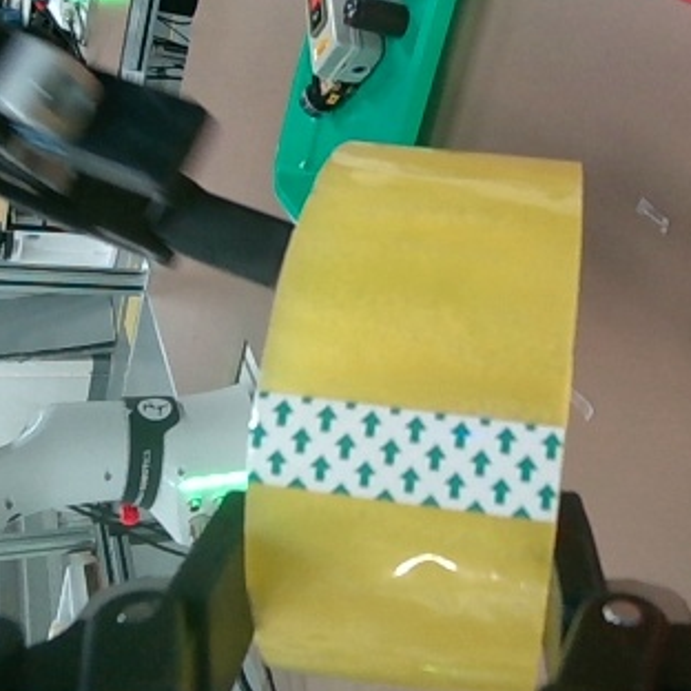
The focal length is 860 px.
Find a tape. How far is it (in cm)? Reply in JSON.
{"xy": [413, 357], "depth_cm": 14.0}
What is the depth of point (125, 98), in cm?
26.1
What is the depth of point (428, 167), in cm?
16.9
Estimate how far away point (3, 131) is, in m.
0.258
